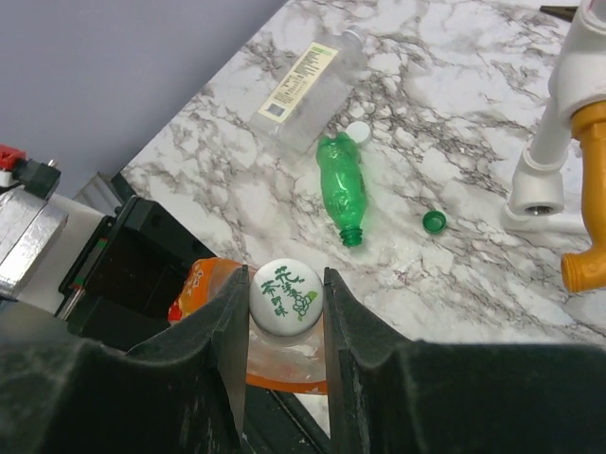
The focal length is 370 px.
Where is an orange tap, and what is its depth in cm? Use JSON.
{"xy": [583, 270], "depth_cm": 17.5}
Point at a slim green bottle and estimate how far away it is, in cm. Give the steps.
Location: (337, 156)
Endpoints: (334, 138), (352, 246)
Apparent size = sqrt((352 - 334)^2 + (246 - 138)^2) = 109 px
Real size ≈ 15.5 cm
Depth = focal length * real size / apparent size = 370 * 15.5 / 109 = 52.6 cm
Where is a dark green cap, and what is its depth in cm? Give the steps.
Location: (434, 221)
Endpoints: (422, 222), (446, 222)
Apparent size = 446 - 422 = 24 px
Real size ≈ 3.0 cm
Depth = focal length * real size / apparent size = 370 * 3.0 / 24 = 46.2 cm
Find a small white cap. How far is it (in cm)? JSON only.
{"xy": [358, 131], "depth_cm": 56.7}
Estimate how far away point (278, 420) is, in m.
0.482
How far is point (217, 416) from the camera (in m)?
0.072
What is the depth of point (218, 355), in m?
0.073
